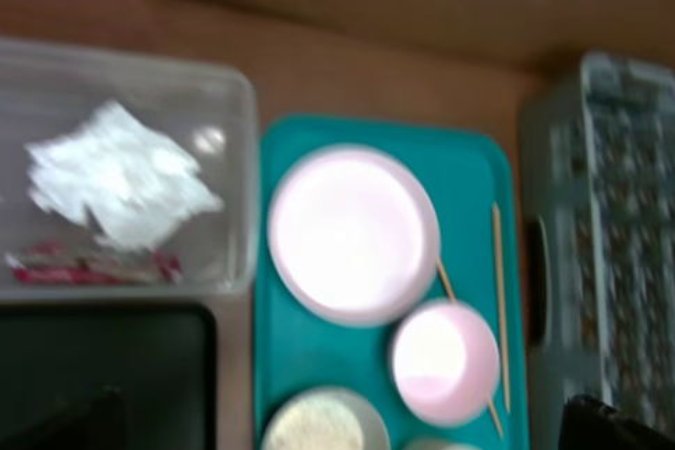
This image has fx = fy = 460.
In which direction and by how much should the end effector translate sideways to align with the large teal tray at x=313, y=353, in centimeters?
left: 3.5

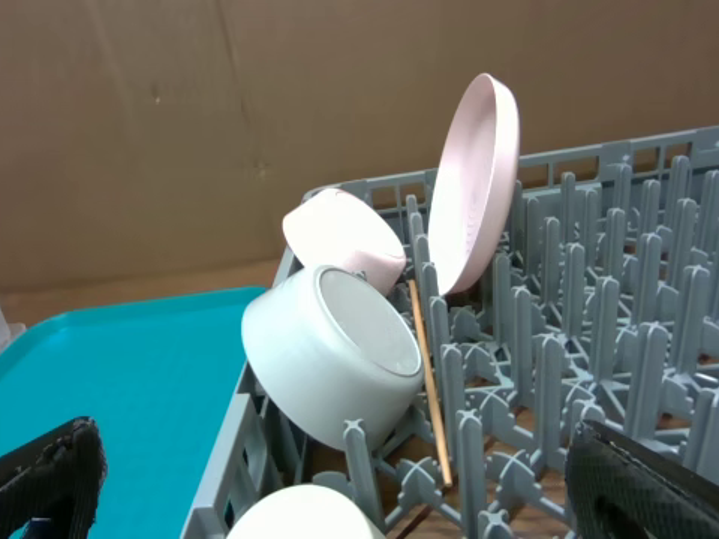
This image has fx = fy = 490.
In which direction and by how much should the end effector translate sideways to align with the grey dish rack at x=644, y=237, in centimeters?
right: 22.8

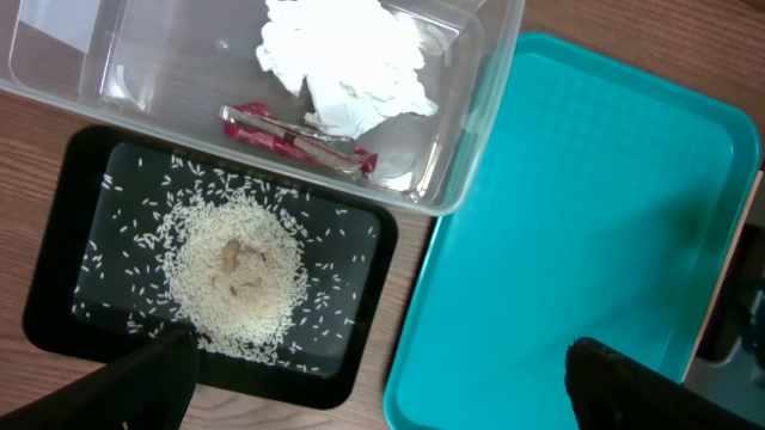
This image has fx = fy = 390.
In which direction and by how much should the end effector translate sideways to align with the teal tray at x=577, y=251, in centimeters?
right: 19.8

